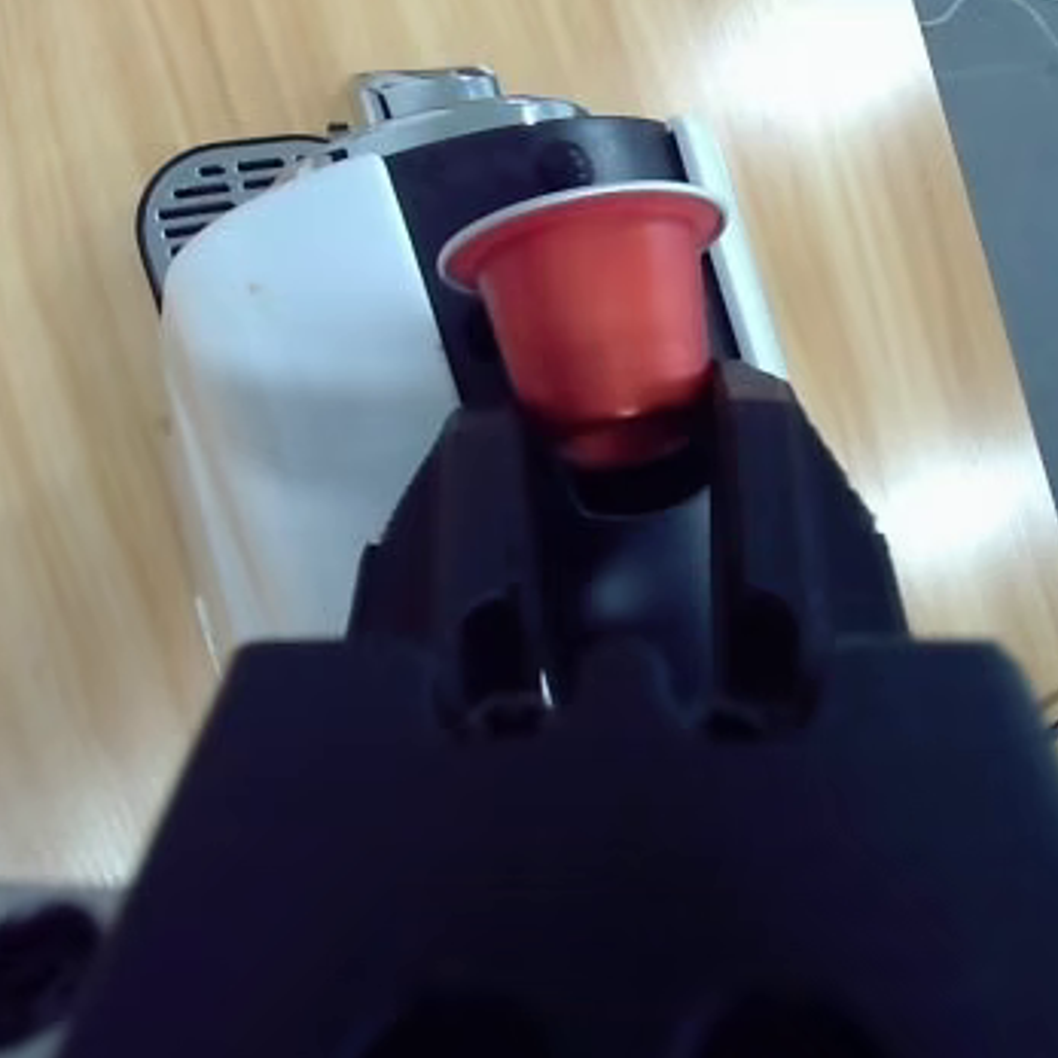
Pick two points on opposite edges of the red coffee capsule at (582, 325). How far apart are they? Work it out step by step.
True span ≈ 3.3 cm
Edge pixels: (582, 190), (582, 464)
Span in the image = 464 - 190 = 274 px
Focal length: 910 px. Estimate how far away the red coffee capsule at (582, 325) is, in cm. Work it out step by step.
Distance = focal length * true span / span in the image = 910 * 3.3 / 274 = 11.0 cm
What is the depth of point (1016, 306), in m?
1.621
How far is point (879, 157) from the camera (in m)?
0.463
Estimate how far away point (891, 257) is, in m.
0.460
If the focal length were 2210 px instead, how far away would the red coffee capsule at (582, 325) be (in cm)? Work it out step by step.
Distance = focal length * true span / span in the image = 2210 * 3.3 / 274 = 26.6 cm
